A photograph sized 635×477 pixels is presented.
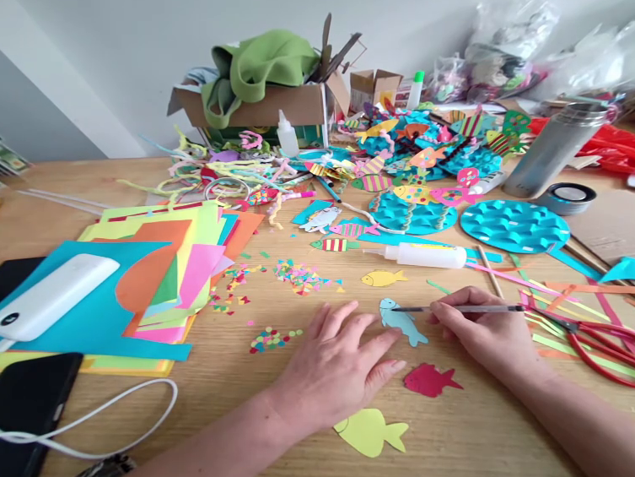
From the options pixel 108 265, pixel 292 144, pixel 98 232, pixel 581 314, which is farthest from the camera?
pixel 292 144

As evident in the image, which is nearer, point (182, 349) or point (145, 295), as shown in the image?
point (182, 349)

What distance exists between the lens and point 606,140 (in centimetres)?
51.5

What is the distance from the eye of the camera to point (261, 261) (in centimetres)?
40.6

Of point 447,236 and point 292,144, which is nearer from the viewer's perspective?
point 447,236

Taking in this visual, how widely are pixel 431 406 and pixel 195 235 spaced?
16.92 inches

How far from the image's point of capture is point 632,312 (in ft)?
0.962

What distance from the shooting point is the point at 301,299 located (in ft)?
1.143

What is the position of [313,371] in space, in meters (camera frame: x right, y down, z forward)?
(-0.003, 0.161, 0.238)

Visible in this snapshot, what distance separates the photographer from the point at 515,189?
1.525 feet

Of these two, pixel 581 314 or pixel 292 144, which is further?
pixel 292 144

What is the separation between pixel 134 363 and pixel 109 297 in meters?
0.131

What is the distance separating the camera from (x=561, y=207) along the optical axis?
404 mm

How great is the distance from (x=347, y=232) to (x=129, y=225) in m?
0.389

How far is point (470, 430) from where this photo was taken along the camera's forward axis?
227mm

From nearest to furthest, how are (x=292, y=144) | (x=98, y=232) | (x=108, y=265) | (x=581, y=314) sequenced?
1. (x=581, y=314)
2. (x=108, y=265)
3. (x=98, y=232)
4. (x=292, y=144)

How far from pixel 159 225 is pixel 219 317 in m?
0.257

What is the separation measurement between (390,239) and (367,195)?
14.4 cm

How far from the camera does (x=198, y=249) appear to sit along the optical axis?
42.6 centimetres

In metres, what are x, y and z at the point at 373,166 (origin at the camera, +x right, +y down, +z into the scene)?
(0.096, -0.161, 0.447)

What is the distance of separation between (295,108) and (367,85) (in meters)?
0.322

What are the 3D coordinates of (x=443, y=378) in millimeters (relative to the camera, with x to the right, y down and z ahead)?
(129, 189, 259)

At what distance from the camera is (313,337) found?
27.6 cm
